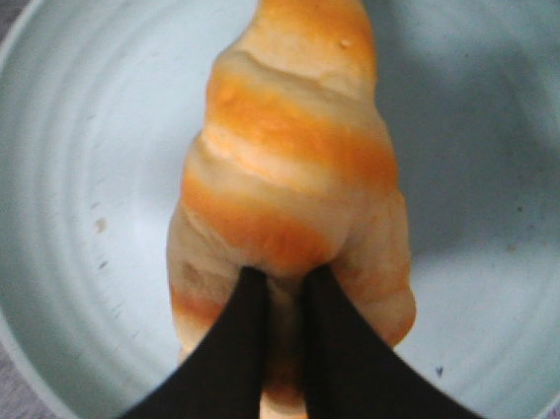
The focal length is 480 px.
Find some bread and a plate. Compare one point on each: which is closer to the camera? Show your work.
Bread: pixel (289, 189), depth ≈ 11.2 cm
Plate: pixel (90, 113), depth ≈ 16.3 cm
Depths: 11.2 < 16.3
Answer: bread
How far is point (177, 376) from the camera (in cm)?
7.2
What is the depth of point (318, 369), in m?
0.080
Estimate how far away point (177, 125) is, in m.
0.168
